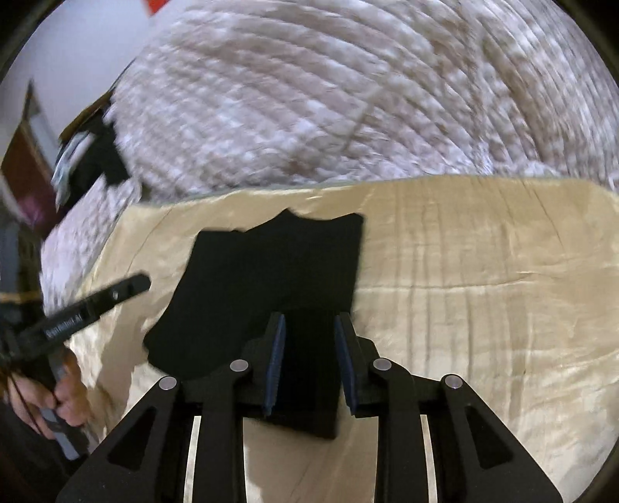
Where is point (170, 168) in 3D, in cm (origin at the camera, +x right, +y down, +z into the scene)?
(-32.3, -21.5, 46.3)

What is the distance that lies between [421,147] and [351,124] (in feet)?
0.38

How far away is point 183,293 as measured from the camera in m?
0.23

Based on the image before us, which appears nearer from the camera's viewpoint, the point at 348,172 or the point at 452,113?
the point at 452,113

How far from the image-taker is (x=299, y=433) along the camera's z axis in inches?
5.36

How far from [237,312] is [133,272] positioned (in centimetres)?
32.3

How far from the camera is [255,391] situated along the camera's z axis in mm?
66

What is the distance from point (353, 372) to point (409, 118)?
350 millimetres

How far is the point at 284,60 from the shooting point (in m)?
0.27

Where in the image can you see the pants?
[271,278]

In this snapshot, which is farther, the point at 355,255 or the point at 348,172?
the point at 348,172

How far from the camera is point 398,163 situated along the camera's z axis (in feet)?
1.10

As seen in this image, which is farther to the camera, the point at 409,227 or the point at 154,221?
the point at 154,221

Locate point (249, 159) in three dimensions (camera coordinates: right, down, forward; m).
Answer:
(-0.105, -0.181, 0.394)

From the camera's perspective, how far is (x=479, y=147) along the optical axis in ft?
0.89

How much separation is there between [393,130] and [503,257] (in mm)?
243

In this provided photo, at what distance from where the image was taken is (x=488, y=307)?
0.480 ft

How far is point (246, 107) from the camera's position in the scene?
0.35 metres
